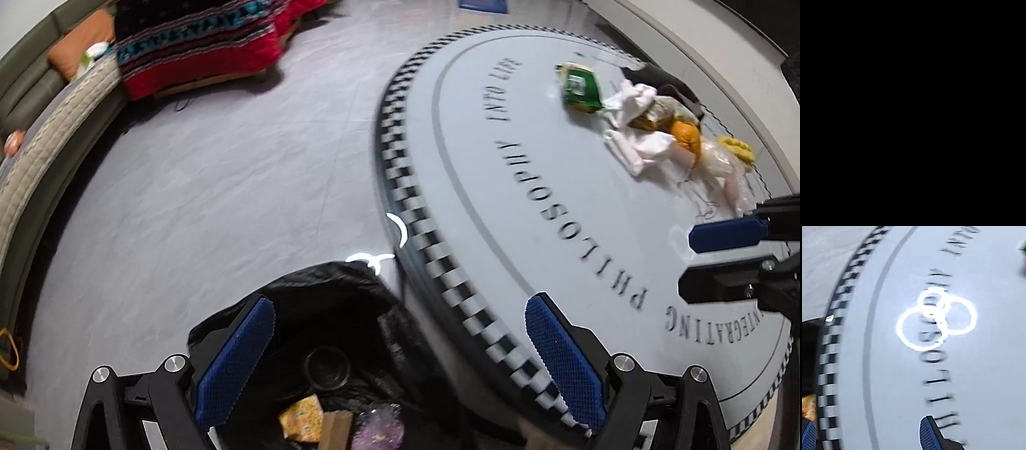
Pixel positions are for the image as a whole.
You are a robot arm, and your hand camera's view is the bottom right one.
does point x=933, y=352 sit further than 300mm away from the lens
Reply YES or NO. NO.
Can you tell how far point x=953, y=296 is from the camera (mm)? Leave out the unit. 255
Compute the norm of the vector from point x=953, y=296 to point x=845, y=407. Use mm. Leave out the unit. 171
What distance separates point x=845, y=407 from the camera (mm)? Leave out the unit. 210
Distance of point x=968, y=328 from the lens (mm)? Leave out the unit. 236
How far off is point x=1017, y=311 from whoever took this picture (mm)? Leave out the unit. 240
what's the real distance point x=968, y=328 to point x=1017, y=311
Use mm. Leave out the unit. 65
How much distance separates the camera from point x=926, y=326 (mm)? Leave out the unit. 242
